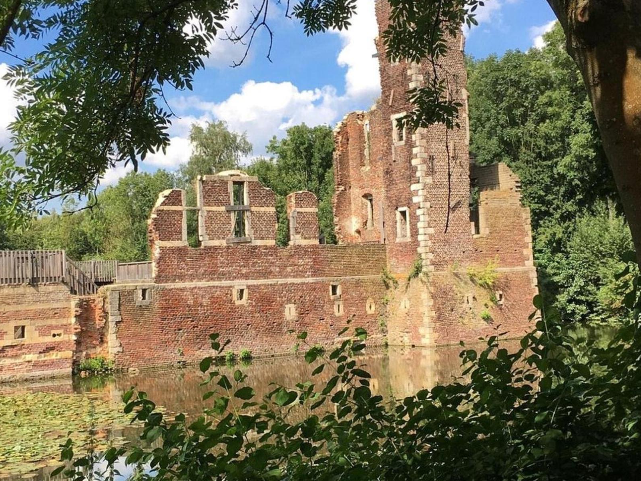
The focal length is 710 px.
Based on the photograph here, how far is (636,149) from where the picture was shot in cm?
220

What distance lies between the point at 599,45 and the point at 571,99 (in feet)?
82.4

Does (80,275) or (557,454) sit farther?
(80,275)

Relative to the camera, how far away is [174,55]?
4273 millimetres

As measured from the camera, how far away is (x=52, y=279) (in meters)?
17.6

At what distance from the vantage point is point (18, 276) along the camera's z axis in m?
17.0

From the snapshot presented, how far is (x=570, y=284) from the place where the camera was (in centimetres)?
2406

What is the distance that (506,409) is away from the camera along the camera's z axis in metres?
3.33

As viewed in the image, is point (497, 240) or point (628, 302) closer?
point (628, 302)

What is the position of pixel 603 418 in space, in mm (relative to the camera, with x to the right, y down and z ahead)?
(1292, 815, 3236)

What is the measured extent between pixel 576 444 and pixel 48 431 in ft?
30.6

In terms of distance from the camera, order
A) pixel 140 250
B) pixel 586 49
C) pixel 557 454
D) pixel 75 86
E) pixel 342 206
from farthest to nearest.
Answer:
pixel 140 250, pixel 342 206, pixel 75 86, pixel 557 454, pixel 586 49

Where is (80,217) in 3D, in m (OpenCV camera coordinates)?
(-15.19, -1.47, 44.33)

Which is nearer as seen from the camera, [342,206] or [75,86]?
[75,86]

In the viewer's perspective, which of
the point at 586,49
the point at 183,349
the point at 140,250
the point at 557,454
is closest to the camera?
the point at 586,49

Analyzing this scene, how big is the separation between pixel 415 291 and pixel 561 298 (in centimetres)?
716

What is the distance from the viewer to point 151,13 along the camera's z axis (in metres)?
3.90

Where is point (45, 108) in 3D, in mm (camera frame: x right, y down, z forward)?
(-1472, -708, 3765)

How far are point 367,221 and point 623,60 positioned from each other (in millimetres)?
21509

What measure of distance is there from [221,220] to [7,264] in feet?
18.3

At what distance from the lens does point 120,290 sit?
17859 millimetres

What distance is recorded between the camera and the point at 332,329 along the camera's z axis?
20.3m

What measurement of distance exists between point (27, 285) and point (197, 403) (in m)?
7.40
